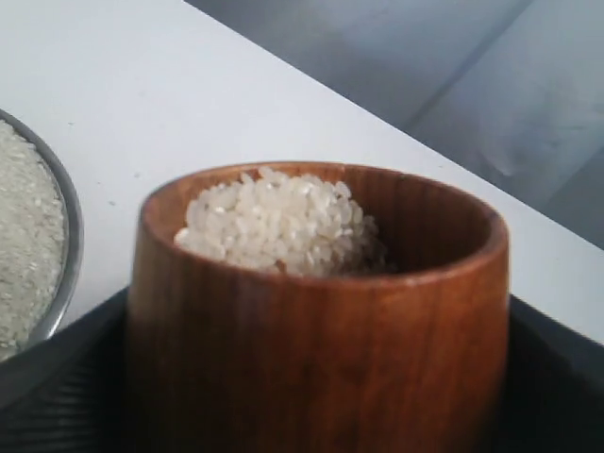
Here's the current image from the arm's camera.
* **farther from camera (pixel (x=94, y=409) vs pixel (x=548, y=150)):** Pixel (x=548, y=150)
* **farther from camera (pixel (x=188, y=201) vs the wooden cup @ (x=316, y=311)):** Pixel (x=188, y=201)
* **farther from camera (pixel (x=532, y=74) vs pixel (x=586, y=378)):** Pixel (x=532, y=74)
